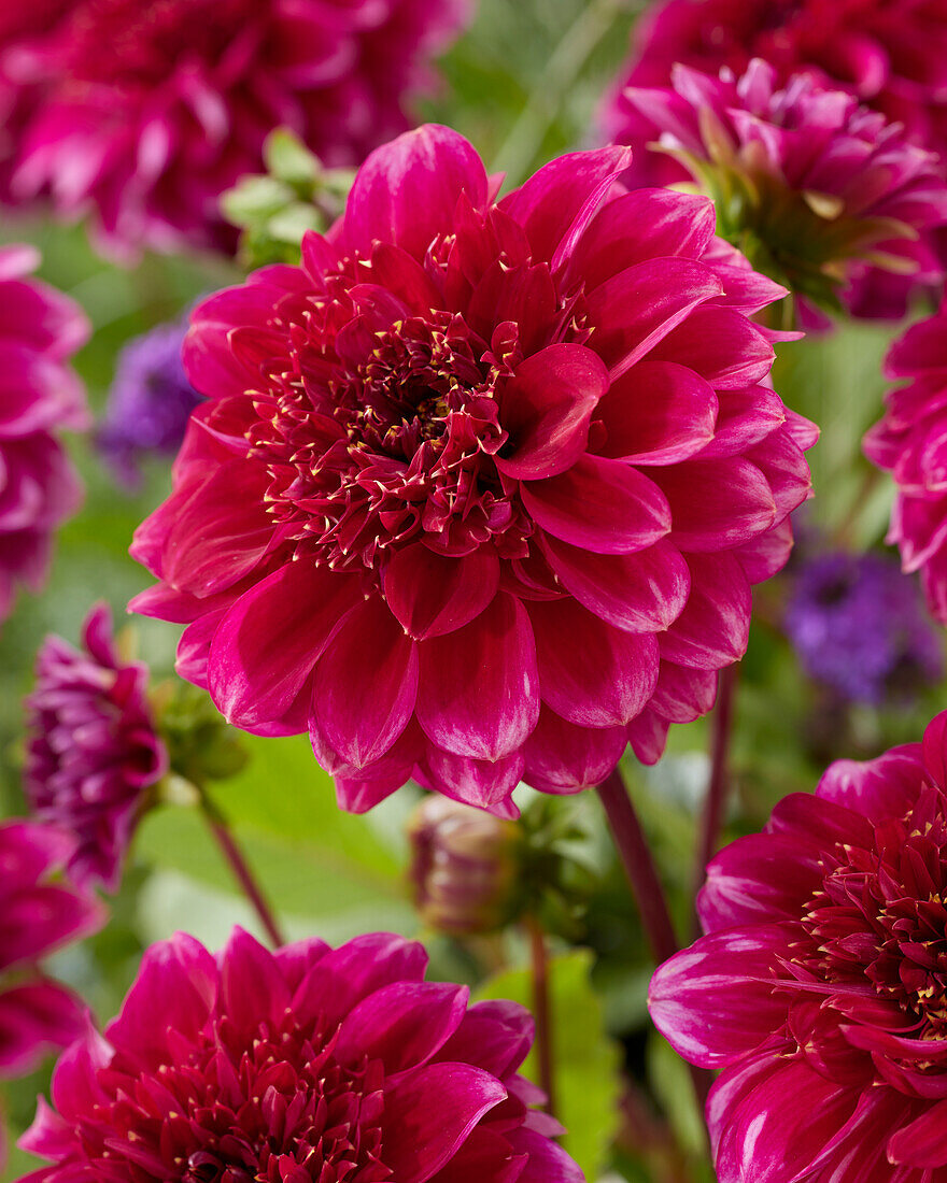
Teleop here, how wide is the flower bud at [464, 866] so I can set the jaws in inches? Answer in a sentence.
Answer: From the image, the width of the flower bud at [464, 866] is estimated at 0.9 inches.
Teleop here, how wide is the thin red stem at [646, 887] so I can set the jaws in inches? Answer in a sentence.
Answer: From the image, the width of the thin red stem at [646, 887] is estimated at 0.2 inches.
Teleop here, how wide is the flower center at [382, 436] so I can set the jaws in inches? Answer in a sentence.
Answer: From the image, the width of the flower center at [382, 436] is estimated at 2.0 inches.
